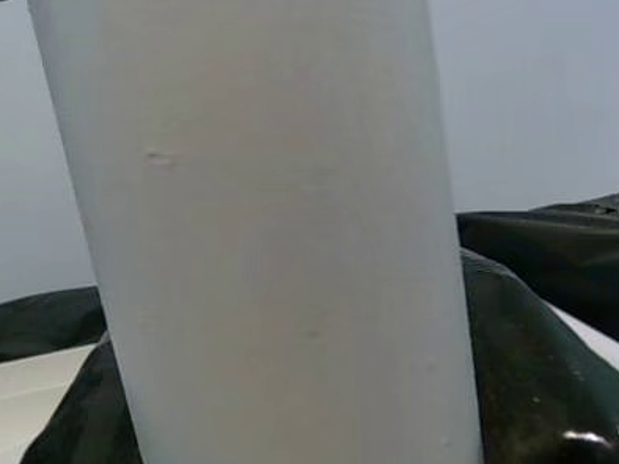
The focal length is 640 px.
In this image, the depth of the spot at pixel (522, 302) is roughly 7.3 cm.
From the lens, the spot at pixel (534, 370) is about 6.4 cm away.
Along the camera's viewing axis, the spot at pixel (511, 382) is 6.4 cm out.
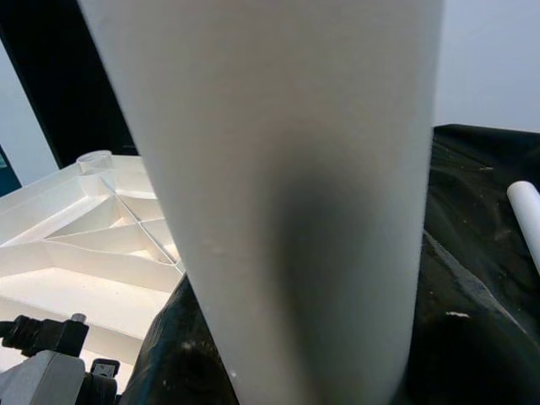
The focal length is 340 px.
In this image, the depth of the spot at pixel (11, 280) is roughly 31.0 cm.
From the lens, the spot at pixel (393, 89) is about 5.1 cm away.
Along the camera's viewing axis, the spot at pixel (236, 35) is 4.3 cm out.
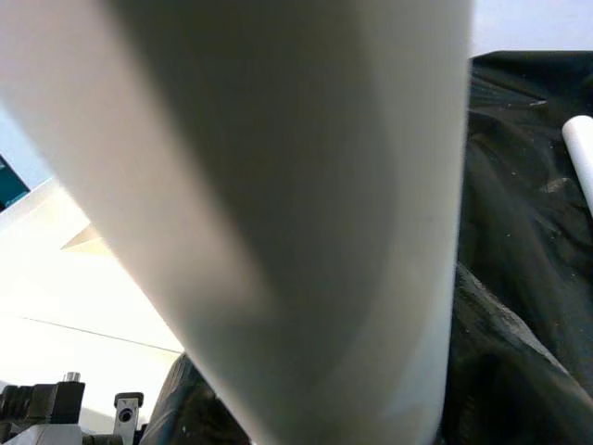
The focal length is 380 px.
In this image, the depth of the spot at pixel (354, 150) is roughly 5.0 cm.
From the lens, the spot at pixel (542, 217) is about 29.4 cm away.
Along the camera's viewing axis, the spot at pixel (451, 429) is 6.3 cm out.
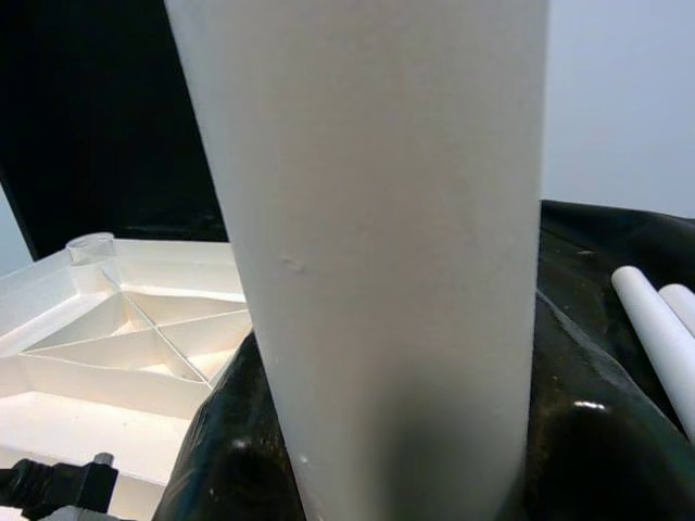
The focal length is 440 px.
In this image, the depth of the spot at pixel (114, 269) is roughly 44.0 cm.
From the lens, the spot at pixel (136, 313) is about 37.4 cm away.
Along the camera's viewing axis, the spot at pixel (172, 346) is 33.9 cm out.
